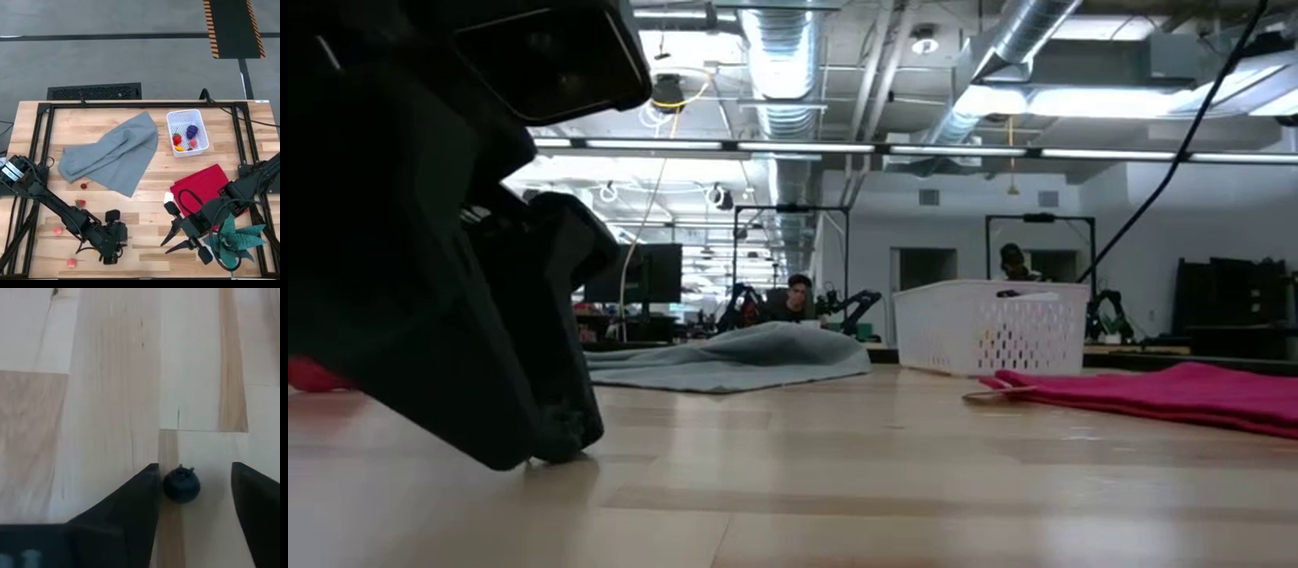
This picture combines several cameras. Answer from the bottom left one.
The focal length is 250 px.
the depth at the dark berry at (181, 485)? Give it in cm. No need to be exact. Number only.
10

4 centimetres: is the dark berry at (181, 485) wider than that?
Nope

